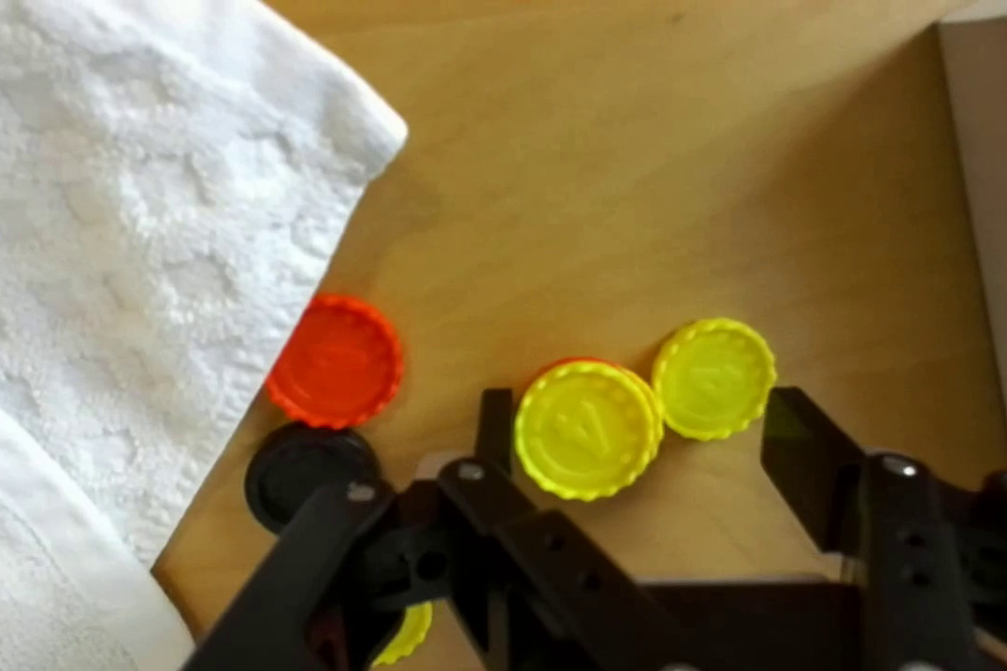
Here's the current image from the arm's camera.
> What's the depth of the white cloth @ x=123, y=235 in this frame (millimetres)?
125 mm
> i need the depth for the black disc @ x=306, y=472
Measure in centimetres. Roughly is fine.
16 cm
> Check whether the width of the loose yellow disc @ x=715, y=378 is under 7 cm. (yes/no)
Yes
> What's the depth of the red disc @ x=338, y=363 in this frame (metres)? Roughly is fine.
0.16 m
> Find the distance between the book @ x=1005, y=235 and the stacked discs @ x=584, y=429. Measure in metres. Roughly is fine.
0.11 m
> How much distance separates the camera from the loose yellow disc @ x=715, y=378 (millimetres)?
172 mm
